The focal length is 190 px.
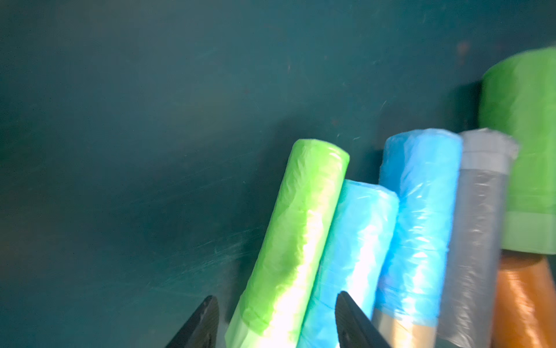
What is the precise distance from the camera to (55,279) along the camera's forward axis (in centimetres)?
14.1

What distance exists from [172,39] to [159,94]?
0.043 metres

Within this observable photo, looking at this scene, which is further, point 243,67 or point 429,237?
point 243,67

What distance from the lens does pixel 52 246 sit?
0.142m

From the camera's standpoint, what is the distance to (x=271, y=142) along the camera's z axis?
163 millimetres

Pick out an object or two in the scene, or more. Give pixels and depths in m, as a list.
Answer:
- green roll [304,217]: 0.127 m
- desk [150,121]: 0.152 m

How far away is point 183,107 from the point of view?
0.155 meters

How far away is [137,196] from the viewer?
5.89 inches

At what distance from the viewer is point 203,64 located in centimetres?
15.8

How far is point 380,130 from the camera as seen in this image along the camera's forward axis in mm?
176

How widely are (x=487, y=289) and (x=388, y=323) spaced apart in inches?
2.99

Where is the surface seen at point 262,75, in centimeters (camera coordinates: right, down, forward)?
(-1.0, -8.5, 16.4)

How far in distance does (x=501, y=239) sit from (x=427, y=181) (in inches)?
2.86

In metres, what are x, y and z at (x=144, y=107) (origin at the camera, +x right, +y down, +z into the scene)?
(-0.101, -0.055, 0.152)

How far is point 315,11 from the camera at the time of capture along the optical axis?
6.75 inches

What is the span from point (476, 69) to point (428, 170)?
140mm

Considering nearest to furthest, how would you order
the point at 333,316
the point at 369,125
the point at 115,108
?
the point at 333,316, the point at 115,108, the point at 369,125
